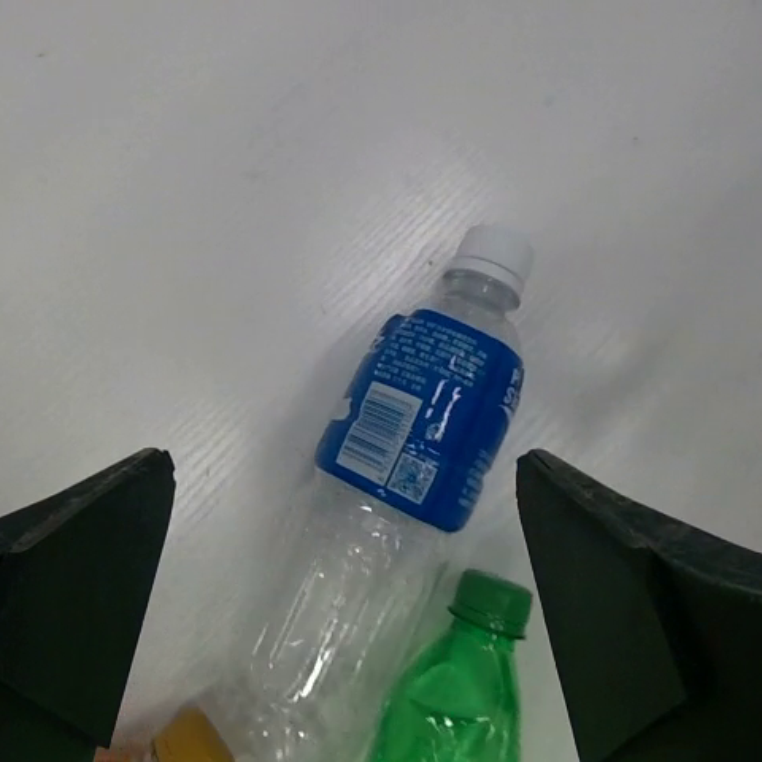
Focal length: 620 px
[INFO] approach-axis distance from the gripper tips to the bottle seen at (416, 432): 45 mm
[INFO] left/right shift for the bottle seen at (416, 432): 23 mm right
